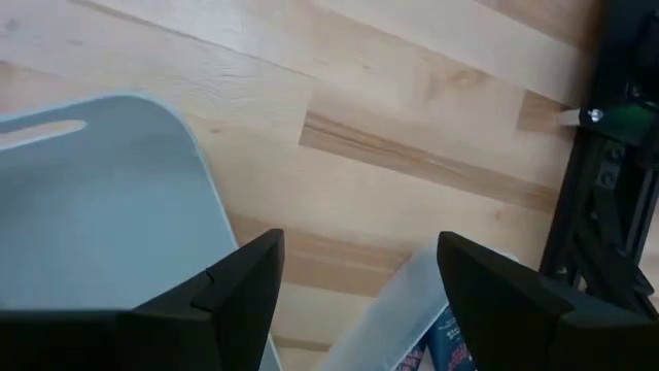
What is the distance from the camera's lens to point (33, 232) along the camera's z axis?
0.604ft

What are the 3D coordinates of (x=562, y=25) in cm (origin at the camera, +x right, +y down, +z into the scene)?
(17.9, -12.5, 25.5)

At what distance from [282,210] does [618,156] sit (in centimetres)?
25.1

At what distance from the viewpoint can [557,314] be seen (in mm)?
58

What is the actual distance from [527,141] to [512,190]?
0.039 m

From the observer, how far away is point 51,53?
179 millimetres

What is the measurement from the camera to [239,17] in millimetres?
200

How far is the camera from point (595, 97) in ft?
0.799

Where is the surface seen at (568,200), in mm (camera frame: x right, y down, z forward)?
(187, 10, 260)

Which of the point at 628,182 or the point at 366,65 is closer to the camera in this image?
the point at 366,65

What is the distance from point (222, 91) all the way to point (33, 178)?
11.3 cm

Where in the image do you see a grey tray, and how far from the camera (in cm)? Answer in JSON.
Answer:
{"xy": [103, 206], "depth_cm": 19.1}

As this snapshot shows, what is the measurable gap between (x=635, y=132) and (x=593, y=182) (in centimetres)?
4.7

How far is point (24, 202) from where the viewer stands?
182mm

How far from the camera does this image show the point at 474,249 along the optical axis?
0.292 ft

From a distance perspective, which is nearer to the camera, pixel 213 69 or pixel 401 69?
pixel 213 69

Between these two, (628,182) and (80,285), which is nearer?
(80,285)

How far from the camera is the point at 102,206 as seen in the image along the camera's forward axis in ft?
0.627
